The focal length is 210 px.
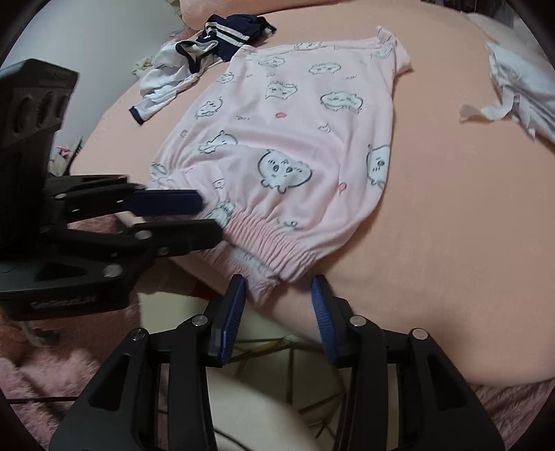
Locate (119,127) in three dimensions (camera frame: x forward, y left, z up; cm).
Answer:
(38.1, 39.4, 25.0)

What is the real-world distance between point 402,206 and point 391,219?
0.046 feet

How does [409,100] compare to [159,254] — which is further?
[409,100]

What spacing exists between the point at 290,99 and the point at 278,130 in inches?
2.14

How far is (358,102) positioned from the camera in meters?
0.163

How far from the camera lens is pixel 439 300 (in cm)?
10.1

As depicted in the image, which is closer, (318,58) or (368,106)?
(368,106)

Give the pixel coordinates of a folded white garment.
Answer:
(520, 94)

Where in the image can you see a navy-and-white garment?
[215,38]

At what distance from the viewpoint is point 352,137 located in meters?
0.148

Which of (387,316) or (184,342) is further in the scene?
(387,316)

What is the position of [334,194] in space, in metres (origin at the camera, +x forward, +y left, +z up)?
(0.133, -0.037, 0.021)

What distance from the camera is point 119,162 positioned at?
0.293 metres

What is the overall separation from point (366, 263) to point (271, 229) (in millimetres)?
64

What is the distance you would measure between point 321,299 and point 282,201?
65 mm

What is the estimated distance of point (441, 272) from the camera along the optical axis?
0.107 metres

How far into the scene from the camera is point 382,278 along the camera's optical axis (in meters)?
0.120

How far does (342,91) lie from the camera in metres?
0.176

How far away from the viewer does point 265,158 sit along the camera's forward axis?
0.479ft

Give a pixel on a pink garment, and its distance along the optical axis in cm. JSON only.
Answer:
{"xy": [295, 146], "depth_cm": 15.5}
